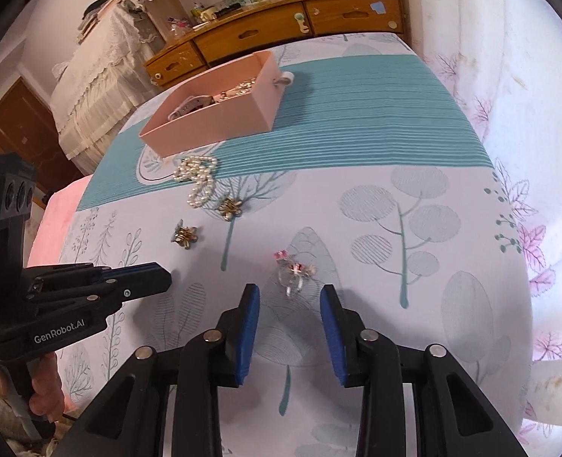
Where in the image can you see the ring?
(295, 273)

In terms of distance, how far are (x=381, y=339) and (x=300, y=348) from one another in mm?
62

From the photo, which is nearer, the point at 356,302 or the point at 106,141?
the point at 356,302

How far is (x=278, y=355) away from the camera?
12.2 centimetres

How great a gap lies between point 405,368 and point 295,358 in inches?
2.86

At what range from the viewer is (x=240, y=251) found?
0.540 feet

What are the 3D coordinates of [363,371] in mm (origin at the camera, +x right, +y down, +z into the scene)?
(27, 47, 62)

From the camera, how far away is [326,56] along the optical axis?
0.280 meters

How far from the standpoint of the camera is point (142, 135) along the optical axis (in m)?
0.238

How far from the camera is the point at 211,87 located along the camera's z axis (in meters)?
0.301

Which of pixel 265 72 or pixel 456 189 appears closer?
pixel 456 189

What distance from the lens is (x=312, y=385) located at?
0.352ft

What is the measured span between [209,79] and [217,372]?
364 millimetres

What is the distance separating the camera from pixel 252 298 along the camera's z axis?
10.4 centimetres

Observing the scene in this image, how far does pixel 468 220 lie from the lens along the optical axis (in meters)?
0.117

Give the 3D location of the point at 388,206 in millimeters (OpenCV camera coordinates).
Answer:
(71, -15, 143)

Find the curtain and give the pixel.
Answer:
[523,90]

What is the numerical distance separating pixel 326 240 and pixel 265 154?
0.344ft

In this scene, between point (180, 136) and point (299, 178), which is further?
point (180, 136)
